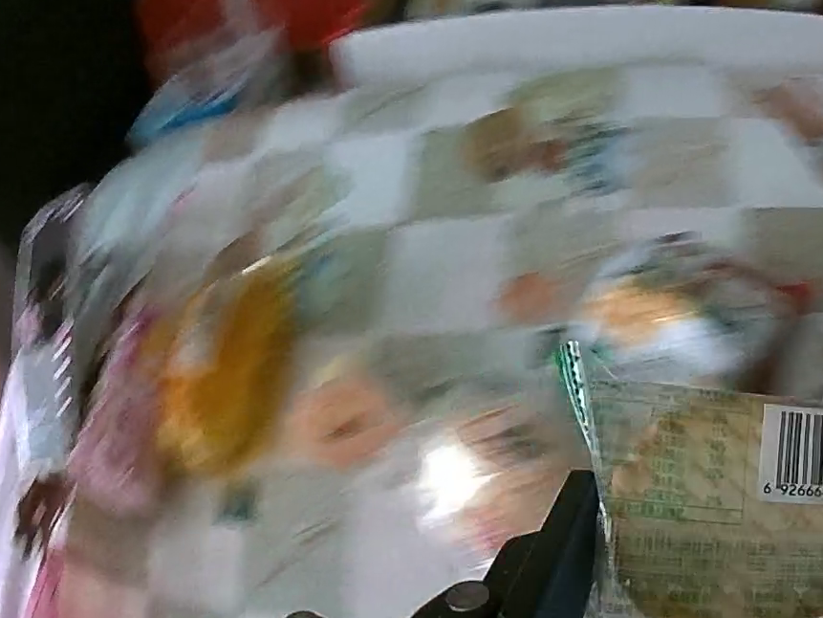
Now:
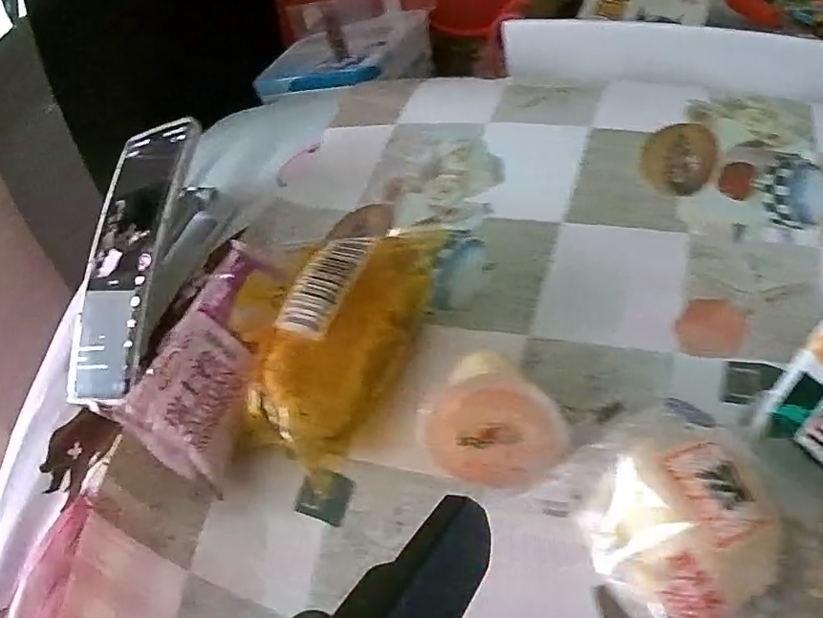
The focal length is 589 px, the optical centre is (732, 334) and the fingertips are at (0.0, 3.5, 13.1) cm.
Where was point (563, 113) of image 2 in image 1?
[397, 119]
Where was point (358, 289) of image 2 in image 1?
[236, 320]
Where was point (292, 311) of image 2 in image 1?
[189, 349]
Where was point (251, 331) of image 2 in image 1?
[161, 373]
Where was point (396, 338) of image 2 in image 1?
[275, 355]
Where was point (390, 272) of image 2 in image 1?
[260, 299]
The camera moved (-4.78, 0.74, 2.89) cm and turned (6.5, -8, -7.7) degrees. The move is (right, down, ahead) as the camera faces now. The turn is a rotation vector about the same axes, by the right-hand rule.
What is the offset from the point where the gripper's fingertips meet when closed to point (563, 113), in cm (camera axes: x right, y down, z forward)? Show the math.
Match in image 1: (397, 119)
Lens distortion: too large to triangulate
Depth ≈ 30.7 cm
Right of the camera ≈ -9.5 cm
Down from the camera ≈ -12.5 cm
Offset = (right, down, depth) − fingertips = (-9.5, -12.5, 30.7) − (0.0, 3.5, 13.1) = (-9.5, -16.0, 17.6) cm
Is that point where the fingertips would close? no
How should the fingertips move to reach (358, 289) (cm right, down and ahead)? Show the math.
Match in image 1: (236, 320)
Lens distortion: too large to triangulate
Depth ≈ 18.4 cm
Right of the camera ≈ -13.7 cm
Down from the camera ≈ -1.6 cm
Offset = (right, down, depth) − fingertips = (-13.7, -1.6, 18.4) − (0.0, 3.5, 13.1) = (-13.7, -5.1, 5.3) cm
Is that point where the fingertips would close? no
